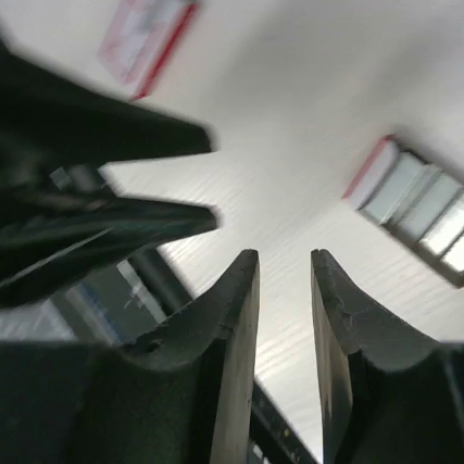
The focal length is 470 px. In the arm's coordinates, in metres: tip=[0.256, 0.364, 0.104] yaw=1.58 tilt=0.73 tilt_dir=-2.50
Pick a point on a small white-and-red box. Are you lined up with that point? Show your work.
Small white-and-red box: at (158, 7)
Going straight down, the gripper lands at: (369, 192)
Offset right in the picture ~ -0.116 m
Offset up in the picture ~ 0.084 m
Picture right, in the arm's axes = (cos(yaw), sin(yaw)) = (cos(1.58), sin(1.58)) = (-0.009, 1.000)
Picture up, in the arm's axes = (-sin(yaw), cos(yaw)) = (-1.000, -0.009)
Move = offset right * picture right + offset up * picture up = -0.116 * (-0.009, 1.000) + 0.084 * (-1.000, -0.009) = (-0.083, -0.117) m
Goal = tip + move = (0.256, 0.364) + (-0.083, -0.117) = (0.173, 0.247) m
Length of the move = sqrt((-0.083)**2 + (-0.117)**2) = 0.143 m
Lined up (within 0.02 m)? 0.143 >= 0.02, so no
